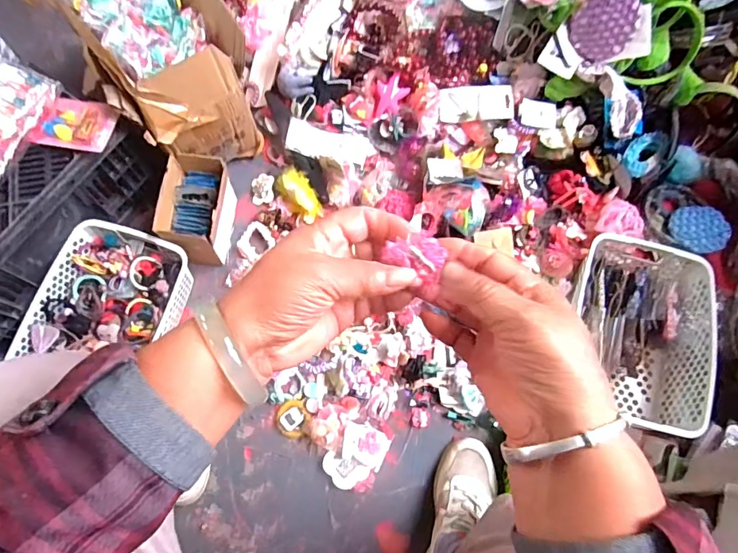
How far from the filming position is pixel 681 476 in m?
0.67

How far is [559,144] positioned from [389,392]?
54.8 centimetres

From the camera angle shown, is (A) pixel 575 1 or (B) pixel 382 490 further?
(A) pixel 575 1

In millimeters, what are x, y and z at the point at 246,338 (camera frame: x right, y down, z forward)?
(-69, 35, 254)

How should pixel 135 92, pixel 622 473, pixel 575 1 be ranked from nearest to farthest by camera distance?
pixel 622 473
pixel 135 92
pixel 575 1

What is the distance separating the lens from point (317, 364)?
736 mm

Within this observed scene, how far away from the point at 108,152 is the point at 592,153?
0.82 m

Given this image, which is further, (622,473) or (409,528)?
(409,528)

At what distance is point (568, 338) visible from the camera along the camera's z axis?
244 mm

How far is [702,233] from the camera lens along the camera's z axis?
89.3 cm

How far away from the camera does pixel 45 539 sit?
21.0cm

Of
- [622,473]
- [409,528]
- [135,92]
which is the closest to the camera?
[622,473]

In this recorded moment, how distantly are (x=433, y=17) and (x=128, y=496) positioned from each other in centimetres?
90.8

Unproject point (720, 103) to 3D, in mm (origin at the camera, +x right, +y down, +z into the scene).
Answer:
(665, -326, 935)

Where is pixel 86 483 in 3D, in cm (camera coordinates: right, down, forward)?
(-14.3, 10.5, 22.1)

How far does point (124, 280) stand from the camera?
0.73 meters

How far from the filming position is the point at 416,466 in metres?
0.73

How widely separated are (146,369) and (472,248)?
207 millimetres

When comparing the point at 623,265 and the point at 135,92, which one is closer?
the point at 135,92

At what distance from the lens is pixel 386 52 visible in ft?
2.92

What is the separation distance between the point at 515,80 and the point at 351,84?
0.30 m

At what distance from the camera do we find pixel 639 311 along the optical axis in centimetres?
79.4

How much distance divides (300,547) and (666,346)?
0.69 meters
